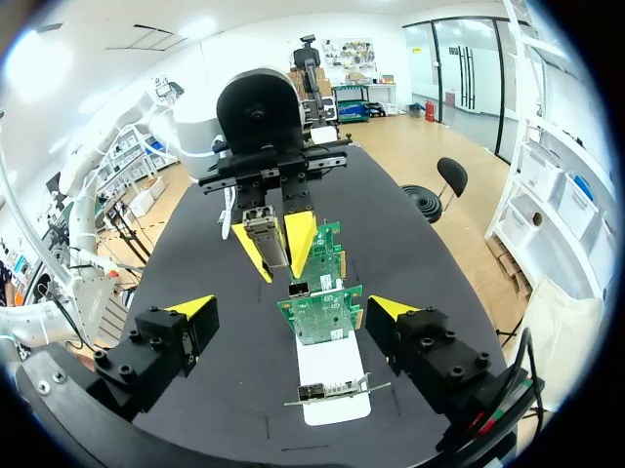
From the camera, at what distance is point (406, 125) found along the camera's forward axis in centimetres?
290.2

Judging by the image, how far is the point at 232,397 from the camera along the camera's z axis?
0.20 metres

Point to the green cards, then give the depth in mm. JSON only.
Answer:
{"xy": [322, 314], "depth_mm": 165}

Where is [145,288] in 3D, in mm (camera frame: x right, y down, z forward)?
(-366, 144, 372)

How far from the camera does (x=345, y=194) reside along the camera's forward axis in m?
0.49

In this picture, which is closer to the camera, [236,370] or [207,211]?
[236,370]

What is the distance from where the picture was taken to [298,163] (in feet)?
0.54

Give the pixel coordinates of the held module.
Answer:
[265, 231]

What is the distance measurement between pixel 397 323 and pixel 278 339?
9.14 inches

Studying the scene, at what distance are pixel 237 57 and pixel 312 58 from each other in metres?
1.79

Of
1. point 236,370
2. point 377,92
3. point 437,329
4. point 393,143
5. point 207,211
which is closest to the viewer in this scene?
point 437,329

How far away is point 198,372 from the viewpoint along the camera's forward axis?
225 millimetres

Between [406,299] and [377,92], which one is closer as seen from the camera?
[406,299]

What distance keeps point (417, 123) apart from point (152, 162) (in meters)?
5.42

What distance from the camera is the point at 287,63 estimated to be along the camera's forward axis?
2.57 metres

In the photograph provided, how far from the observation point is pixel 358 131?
286.7 centimetres

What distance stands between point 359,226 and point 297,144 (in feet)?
0.87

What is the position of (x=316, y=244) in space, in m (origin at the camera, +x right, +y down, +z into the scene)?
(0.018, 0.017, 0.213)

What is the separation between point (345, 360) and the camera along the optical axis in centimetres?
21.7
